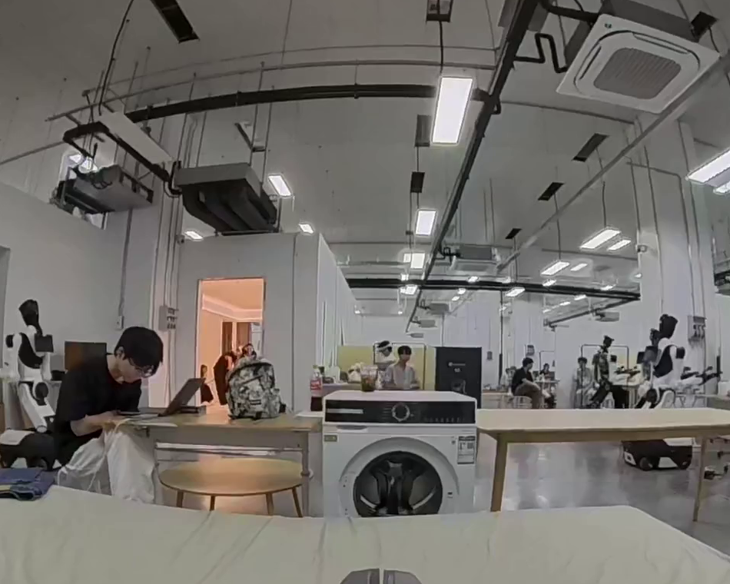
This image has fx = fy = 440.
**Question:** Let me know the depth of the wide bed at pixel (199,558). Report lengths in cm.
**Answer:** Approximately 72.0 cm.

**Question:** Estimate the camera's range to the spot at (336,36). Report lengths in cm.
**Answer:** Estimated at 532.9 cm.

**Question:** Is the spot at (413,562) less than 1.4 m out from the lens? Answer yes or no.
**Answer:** yes

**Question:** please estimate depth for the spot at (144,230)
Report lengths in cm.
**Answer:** Roughly 630.1 cm from the viewpoint.

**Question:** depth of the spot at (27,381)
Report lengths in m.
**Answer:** 3.151 m or so.

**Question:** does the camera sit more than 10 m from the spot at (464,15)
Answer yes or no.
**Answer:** no

